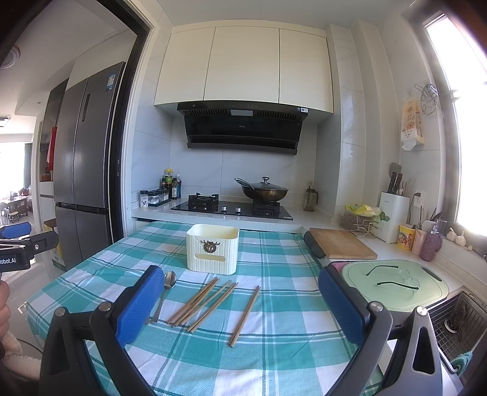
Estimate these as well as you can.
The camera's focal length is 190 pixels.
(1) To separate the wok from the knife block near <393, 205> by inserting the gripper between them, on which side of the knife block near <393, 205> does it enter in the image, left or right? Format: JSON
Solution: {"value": "left"}
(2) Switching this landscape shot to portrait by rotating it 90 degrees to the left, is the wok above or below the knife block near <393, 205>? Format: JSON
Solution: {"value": "below"}
